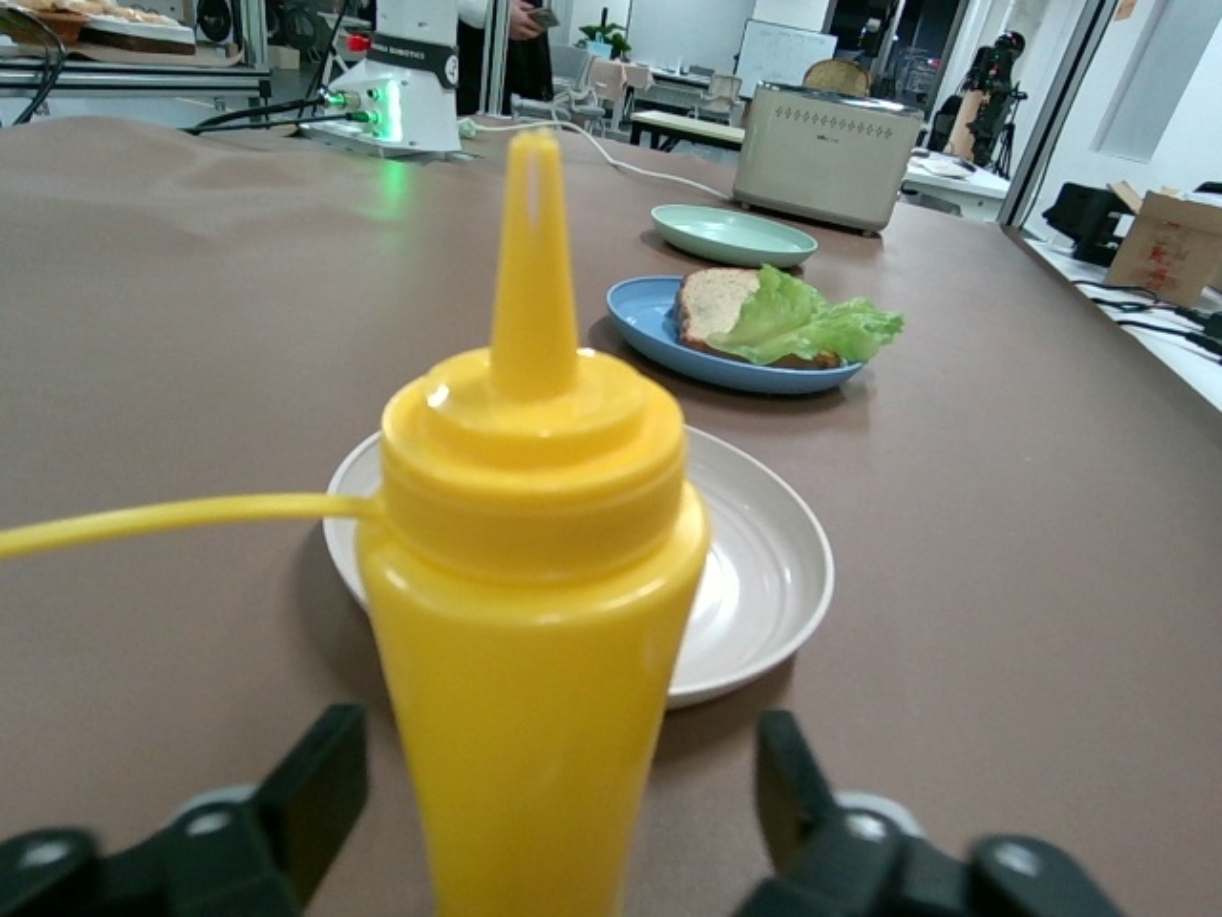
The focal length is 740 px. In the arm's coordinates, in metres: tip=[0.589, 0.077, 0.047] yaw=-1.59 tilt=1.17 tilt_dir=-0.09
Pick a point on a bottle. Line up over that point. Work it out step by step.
Bottle: at (531, 553)
Spot straight below the gripper: (543, 868)
Gap right in the image ≈ -0.011 m
Gap up in the image ≈ -0.048 m (measured parallel to the ground, though from here the point appears above the landing spot)
Image right, in the arm's axes = (cos(yaw), sin(yaw)) = (cos(-1.59), sin(-1.59)) = (-0.019, -1.000)
Image up, in the arm's axes = (-sin(yaw), cos(yaw)) = (1.000, -0.019)
Move = gap right × image right + gap up × image up = -0.011 × (-0.019, -1.000) + (-0.048) × (1.000, -0.019) = (-0.048, 0.012) m
New position = tip + move = (0.589, 0.077) + (-0.048, 0.012) = (0.541, 0.089) m
Distance to move = √((-0.048)² + 0.012²) = 0.049 m
Lined up to begin with (within 0.02 m)? 0.049 ≥ 0.02, so no
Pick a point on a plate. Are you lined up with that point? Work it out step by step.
Plate: at (770, 572)
Spot straight below the gripper: (543, 868)
Gap right in the image ≈ 0.083 m
Gap up in the image ≈ 0.124 m
Image right, in the arm's axes = (cos(yaw), sin(yaw)) = (cos(-1.59), sin(-1.59)) = (-0.019, -1.000)
Image up, in the arm's axes = (-sin(yaw), cos(yaw)) = (1.000, -0.019)
Move = gap right × image right + gap up × image up = 0.083 × (-0.019, -1.000) + 0.124 × (1.000, -0.019) = (0.122, -0.085) m
New position = tip + move = (0.589, 0.077) + (0.122, -0.085) = (0.711, -0.008) m
Distance to move = √(0.122² + (-0.085)²) = 0.149 m
Lined up (within 0.02 m)? 0.149 ≥ 0.02, so no
